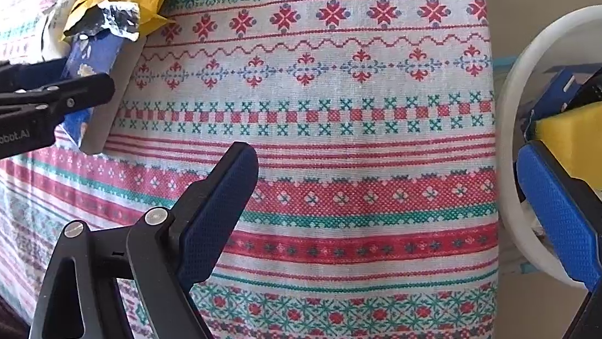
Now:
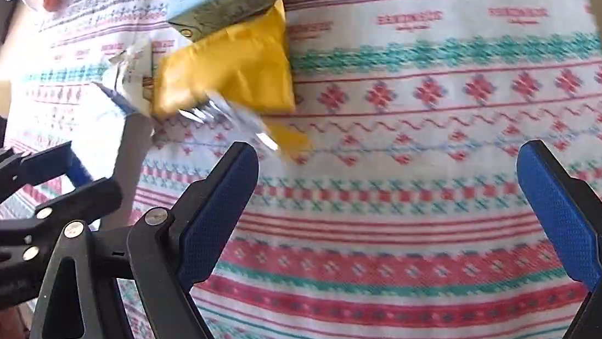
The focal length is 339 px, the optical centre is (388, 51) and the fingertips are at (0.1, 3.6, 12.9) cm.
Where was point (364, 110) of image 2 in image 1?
[227, 36]
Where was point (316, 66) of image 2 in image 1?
out of view
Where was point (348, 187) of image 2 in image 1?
[207, 108]
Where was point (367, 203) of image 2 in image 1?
[222, 124]
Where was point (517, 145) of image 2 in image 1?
[367, 70]
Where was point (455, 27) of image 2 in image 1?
out of view
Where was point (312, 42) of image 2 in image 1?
out of view
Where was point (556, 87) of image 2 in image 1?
[418, 16]
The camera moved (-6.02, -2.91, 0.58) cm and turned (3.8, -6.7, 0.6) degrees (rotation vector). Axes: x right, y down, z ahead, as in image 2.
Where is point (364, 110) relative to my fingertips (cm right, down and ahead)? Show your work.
In image 1: (227, 36)
Lens distortion: too large to triangulate
Estimated depth ≈ 19.1 cm
Right of the camera = (x − centre x) × depth ÷ focal length = (364 − 388) × 19.1 ÷ 339 = -1.4 cm
Down from the camera = (y − centre y) × depth ÷ focal length = (110 − 51) × 19.1 ÷ 339 = 3.3 cm
From the fingertips = (right, down, depth) − fingertips = (-1.4, 3.3, 19.1) − (0.1, 3.6, 12.9) = (-1.5, -0.3, 6.2) cm
Between the fingers? no
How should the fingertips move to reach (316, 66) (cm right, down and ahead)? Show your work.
In image 1: out of view, so can't triangulate
Estimated depth ≈ 20.7 cm
Right of the camera = (x − centre x) × depth ÷ focal length = (316 − 388) × 20.7 ÷ 339 = -4.4 cm
Down from the camera = (y − centre y) × depth ÷ focal length = (66 − 51) × 20.7 ÷ 339 = 0.9 cm
From the fingertips = (right, down, depth) − fingertips = (-4.4, 0.9, 20.7) − (0.1, 3.6, 12.9) = (-4.5, -2.7, 7.8) cm
Between the fingers? no
